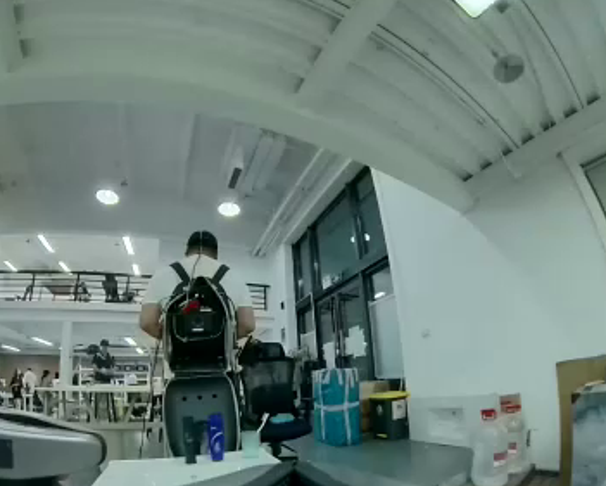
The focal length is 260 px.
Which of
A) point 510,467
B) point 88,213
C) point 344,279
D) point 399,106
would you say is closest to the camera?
point 510,467

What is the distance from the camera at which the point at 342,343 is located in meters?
4.403

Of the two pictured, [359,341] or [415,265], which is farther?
[359,341]

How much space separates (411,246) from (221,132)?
4.102 meters

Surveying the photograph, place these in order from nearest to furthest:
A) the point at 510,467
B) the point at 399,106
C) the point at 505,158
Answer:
the point at 510,467, the point at 399,106, the point at 505,158

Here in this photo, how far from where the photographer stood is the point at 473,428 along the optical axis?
170.3 cm

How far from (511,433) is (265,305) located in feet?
21.070

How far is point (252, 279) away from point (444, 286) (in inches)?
216.56

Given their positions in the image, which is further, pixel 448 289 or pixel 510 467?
pixel 448 289

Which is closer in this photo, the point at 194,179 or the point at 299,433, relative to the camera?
the point at 299,433

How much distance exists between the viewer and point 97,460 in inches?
4.04

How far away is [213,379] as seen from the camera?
103.5cm

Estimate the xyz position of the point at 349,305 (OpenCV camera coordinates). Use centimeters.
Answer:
(84.7, 108.9, 456.1)

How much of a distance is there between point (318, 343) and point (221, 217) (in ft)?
13.823

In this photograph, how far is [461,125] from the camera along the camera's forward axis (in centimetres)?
204.2

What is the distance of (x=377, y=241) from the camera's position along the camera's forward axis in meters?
4.402

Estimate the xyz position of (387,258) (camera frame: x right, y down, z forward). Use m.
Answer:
(1.305, 0.201, 3.993)

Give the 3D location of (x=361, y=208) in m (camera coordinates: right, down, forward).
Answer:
(1.086, -0.668, 5.002)

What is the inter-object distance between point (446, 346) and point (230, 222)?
241.20 inches

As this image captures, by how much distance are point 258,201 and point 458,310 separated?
17.559 feet

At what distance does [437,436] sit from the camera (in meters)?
1.951

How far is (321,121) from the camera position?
178.3 centimetres

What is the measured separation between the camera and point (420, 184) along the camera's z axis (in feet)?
7.674
